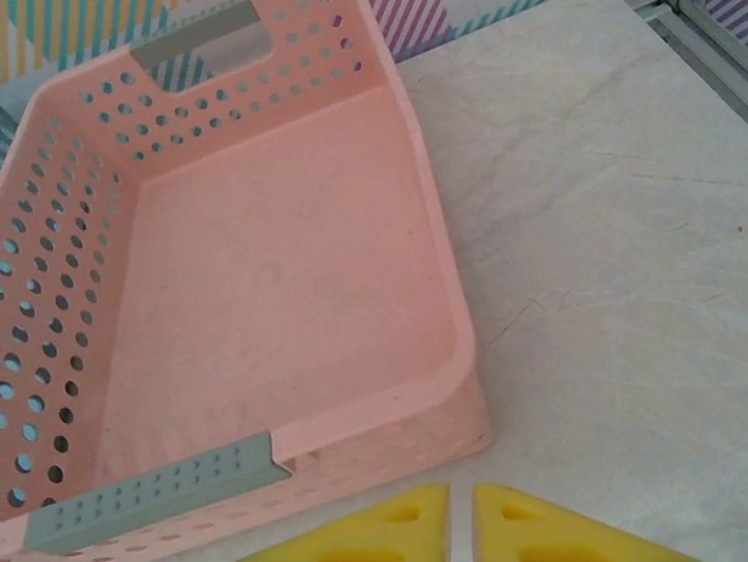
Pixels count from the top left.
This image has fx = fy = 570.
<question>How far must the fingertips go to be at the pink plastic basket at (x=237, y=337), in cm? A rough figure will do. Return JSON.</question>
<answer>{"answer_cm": 23}</answer>
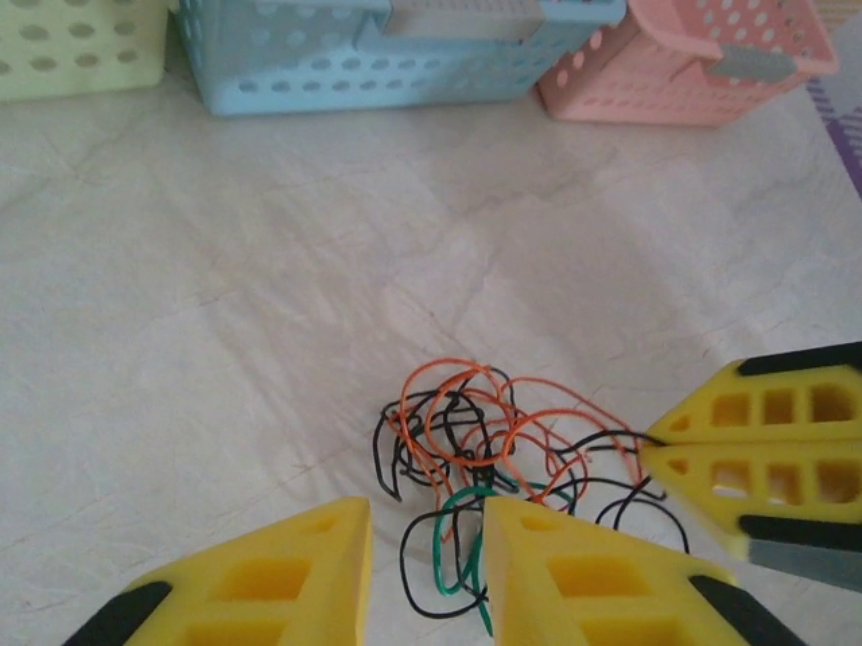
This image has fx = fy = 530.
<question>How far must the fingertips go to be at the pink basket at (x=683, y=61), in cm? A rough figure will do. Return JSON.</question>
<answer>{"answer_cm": 31}</answer>
